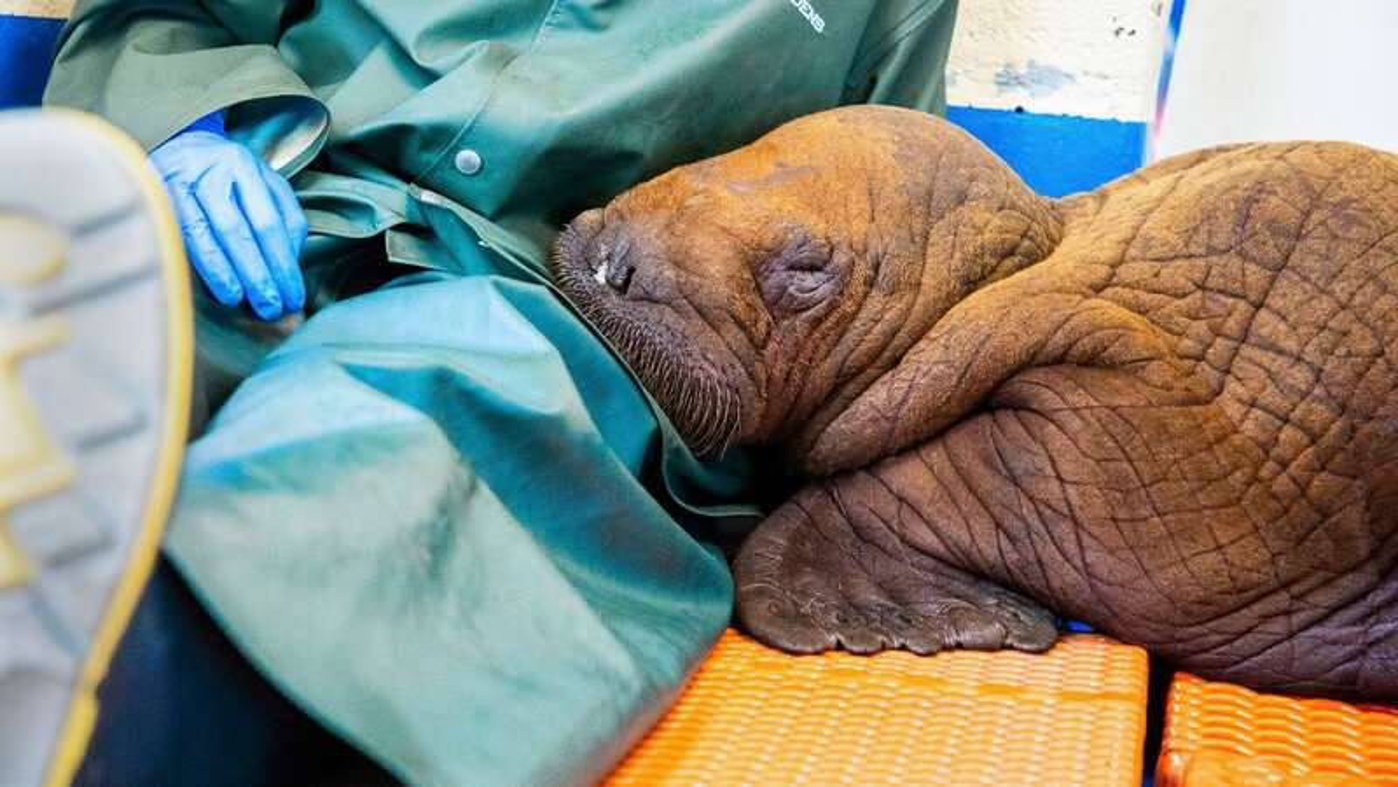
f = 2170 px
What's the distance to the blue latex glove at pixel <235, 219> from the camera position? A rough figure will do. approximately 144 centimeters
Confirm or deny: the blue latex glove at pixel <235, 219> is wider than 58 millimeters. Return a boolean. true
